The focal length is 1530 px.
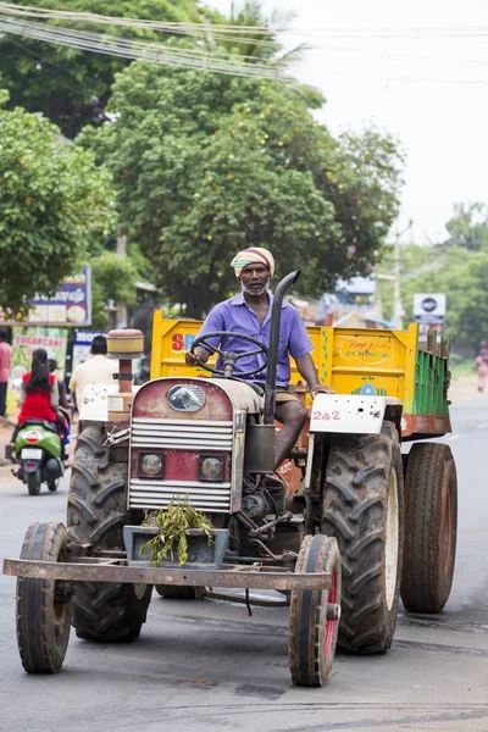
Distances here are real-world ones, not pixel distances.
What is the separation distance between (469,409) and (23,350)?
20778 millimetres

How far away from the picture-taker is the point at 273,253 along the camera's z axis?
3728cm

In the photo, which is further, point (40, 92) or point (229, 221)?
point (40, 92)

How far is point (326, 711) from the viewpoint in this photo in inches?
273

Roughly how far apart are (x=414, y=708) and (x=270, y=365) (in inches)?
76.4

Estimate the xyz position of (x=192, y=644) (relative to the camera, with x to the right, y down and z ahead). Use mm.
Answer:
(-297, 1599, 8766)

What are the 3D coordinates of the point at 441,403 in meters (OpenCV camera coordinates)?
(1.49, 0.28, 11.57)

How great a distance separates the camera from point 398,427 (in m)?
9.33

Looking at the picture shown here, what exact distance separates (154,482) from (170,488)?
0.30 ft

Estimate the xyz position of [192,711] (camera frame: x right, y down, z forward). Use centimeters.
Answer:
(-23, 156, 688)

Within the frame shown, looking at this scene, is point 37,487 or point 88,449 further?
point 37,487

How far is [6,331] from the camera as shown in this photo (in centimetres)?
2781

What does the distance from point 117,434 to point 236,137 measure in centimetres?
2738

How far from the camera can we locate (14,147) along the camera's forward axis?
75.6ft

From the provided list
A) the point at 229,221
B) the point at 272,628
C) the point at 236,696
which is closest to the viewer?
the point at 236,696

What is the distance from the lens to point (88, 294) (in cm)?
3081

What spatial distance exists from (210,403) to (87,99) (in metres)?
44.2

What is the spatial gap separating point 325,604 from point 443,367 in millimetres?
4609

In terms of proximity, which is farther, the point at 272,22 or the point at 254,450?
the point at 272,22

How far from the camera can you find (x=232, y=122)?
35.3 m

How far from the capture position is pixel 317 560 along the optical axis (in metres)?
7.34

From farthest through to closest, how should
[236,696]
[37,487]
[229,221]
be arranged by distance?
[229,221] → [37,487] → [236,696]

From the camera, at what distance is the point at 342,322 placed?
245 ft
